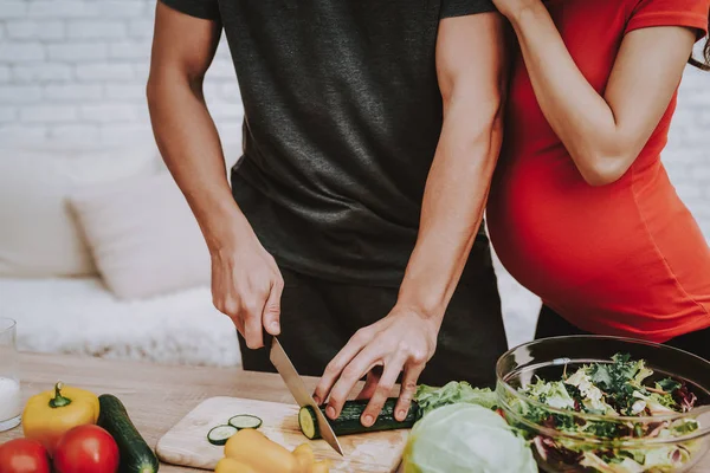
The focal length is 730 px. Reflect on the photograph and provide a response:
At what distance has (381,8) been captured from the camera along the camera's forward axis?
1435mm

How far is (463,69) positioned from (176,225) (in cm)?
194

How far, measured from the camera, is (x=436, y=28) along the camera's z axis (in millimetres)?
1398

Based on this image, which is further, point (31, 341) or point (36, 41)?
point (36, 41)

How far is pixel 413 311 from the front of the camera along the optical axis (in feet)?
4.07

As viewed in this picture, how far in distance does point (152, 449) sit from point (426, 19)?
0.92 metres

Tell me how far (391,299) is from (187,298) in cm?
146

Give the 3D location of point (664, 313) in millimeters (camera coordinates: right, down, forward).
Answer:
(559, 140, 1322)

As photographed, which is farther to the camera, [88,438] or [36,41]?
[36,41]

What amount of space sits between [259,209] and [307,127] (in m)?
0.24

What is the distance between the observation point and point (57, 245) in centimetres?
313

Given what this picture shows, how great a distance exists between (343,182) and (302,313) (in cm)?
32

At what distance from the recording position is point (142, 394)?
1403 millimetres

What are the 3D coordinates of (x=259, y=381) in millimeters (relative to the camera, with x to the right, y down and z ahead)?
(-187, 285, 1437)

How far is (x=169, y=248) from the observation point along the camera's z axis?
2982 mm

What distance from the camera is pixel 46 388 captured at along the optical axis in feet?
4.80

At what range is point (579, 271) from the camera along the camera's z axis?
131cm

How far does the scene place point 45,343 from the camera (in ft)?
8.91

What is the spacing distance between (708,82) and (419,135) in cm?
208

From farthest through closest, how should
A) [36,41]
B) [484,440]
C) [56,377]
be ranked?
[36,41] → [56,377] → [484,440]

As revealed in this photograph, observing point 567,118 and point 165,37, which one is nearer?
point 567,118

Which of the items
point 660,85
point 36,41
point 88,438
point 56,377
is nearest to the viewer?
point 88,438

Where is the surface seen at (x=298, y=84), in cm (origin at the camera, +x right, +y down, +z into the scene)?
(-12, -31, 150)
